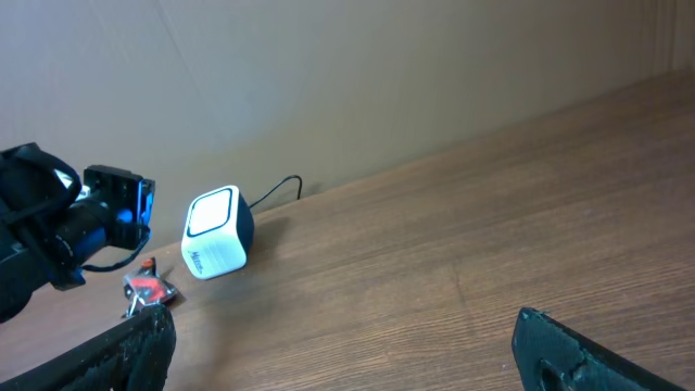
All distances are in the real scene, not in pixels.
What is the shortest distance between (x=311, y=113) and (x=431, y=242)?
0.32m

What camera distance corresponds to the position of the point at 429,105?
0.59m

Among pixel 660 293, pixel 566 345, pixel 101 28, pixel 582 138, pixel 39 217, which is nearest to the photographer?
pixel 566 345

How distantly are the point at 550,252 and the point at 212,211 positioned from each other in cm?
44.3

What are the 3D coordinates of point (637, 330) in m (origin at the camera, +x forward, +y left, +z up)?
(0.240, -0.202, -0.094)

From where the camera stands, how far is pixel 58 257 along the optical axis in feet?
1.04

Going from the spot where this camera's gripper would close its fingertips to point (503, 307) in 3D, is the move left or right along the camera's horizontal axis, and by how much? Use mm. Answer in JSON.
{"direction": "right", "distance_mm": 134}

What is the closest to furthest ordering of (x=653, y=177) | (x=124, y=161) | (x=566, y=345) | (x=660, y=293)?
(x=566, y=345) → (x=660, y=293) → (x=653, y=177) → (x=124, y=161)

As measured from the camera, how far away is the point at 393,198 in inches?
20.60

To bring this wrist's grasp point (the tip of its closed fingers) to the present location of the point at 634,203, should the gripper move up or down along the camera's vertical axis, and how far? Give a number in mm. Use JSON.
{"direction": "up", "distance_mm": 26}

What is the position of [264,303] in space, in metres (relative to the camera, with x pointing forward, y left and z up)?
(0.418, 0.095, -0.130)

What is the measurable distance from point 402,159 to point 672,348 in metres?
0.45

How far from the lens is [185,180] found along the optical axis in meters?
0.66

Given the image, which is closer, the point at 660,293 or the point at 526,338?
the point at 526,338

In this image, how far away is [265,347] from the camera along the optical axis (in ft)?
1.16

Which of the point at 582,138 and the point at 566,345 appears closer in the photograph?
the point at 566,345

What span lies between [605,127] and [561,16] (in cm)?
18.3

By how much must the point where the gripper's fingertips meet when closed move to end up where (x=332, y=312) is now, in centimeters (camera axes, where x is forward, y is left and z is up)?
(26.9, 1.2, -8.7)

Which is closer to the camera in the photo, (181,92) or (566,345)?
(566,345)

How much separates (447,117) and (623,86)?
11.22 inches

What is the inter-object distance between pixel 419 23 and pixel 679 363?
0.49m

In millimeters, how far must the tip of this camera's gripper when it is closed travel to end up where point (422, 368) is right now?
214

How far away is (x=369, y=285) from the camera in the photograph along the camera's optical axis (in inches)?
14.89

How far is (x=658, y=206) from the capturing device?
328 millimetres

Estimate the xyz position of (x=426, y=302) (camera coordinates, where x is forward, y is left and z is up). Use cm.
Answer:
(32.9, -7.7, -10.1)

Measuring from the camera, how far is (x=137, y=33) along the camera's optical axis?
0.54 m

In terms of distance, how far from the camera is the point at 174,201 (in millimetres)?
674
